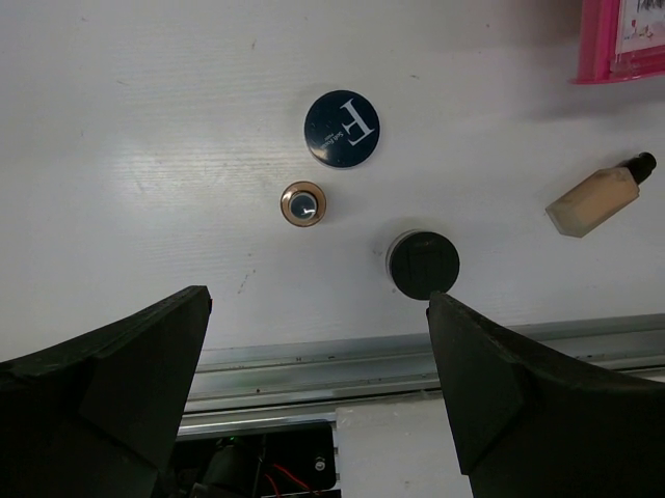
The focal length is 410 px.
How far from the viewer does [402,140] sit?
36.7 cm

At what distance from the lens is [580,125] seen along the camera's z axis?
375mm

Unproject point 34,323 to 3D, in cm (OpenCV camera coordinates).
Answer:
(-27.5, 6.5, 37.3)

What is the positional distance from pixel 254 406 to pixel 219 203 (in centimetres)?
20.3

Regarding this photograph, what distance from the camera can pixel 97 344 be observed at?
0.089 metres

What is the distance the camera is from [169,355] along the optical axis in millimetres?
116

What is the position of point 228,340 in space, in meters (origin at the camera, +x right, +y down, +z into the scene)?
(-0.099, 0.084, 0.387)

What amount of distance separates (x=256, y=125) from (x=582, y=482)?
34.6 cm

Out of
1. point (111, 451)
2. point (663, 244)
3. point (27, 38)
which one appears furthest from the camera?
point (663, 244)

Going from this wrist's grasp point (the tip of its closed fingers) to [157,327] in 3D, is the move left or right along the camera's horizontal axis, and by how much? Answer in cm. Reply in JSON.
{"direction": "left", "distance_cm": 4.0}

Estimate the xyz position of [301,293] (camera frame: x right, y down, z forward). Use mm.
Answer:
(-29, 38, 384)

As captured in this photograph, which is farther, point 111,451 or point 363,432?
point 363,432

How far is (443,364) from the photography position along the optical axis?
5.08 inches

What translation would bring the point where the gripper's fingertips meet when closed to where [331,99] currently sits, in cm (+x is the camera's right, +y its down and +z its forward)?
(0.6, -14.3, 18.4)

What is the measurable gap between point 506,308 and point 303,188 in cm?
23.6

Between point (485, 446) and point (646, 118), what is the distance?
419 mm

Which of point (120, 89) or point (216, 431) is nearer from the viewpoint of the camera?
point (120, 89)

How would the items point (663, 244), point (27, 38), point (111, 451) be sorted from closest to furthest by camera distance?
point (111, 451)
point (27, 38)
point (663, 244)

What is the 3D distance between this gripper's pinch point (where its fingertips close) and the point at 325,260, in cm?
23.1

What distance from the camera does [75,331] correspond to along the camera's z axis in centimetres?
37.7

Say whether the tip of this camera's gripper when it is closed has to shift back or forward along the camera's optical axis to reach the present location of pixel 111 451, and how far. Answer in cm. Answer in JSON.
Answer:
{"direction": "back", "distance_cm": 6.4}

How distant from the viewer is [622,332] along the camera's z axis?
41.4 cm

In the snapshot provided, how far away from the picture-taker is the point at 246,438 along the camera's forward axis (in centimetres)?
39.7

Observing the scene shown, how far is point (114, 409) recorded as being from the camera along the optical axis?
0.087m

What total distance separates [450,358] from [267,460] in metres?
0.343

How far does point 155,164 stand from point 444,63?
0.270 m
